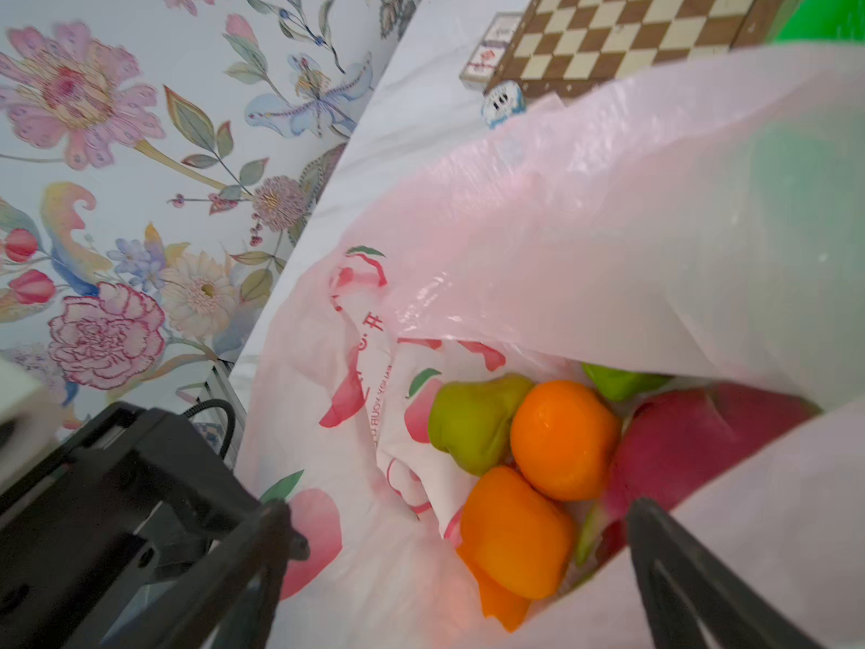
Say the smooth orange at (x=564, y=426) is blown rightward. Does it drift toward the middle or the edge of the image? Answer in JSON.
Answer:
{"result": "the edge"}
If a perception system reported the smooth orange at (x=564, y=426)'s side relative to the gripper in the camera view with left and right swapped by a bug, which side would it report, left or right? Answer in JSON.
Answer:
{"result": "left"}
